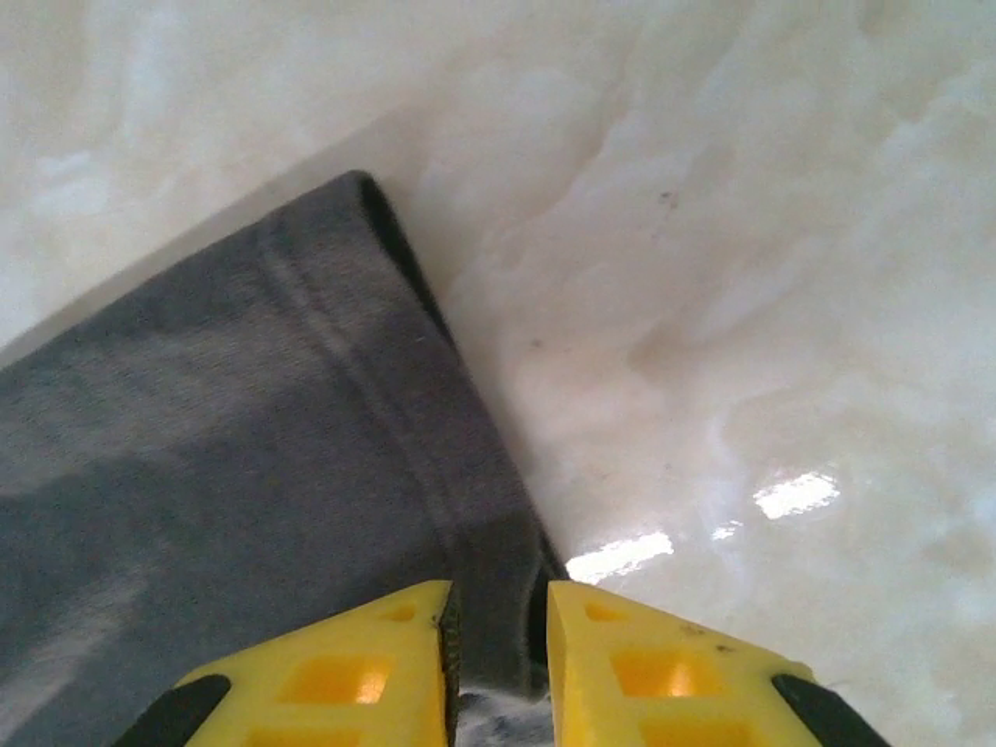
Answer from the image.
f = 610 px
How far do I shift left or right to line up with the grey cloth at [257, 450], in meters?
0.054 meters to the left or so.
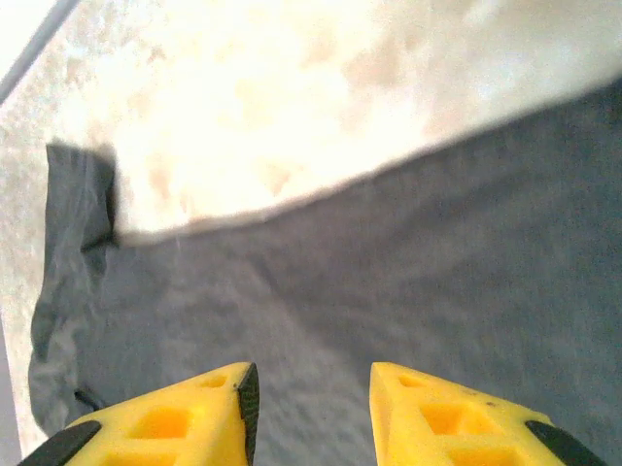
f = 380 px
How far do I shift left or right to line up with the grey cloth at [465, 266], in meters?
0.073 meters to the right or so.
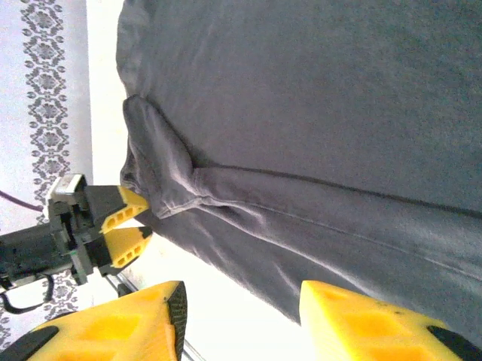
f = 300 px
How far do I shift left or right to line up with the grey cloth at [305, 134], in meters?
0.048 meters to the right or so.
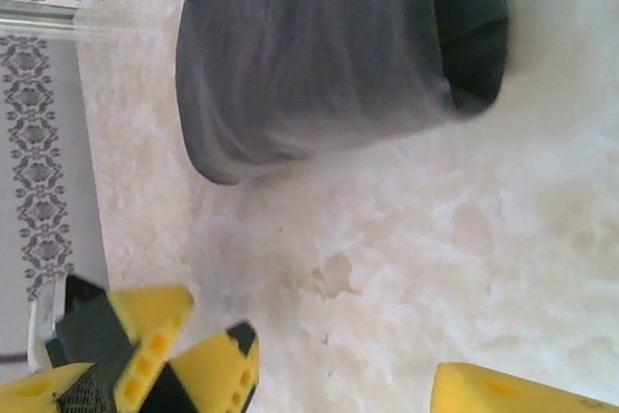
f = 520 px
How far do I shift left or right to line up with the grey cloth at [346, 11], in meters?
0.034 meters to the right or so.
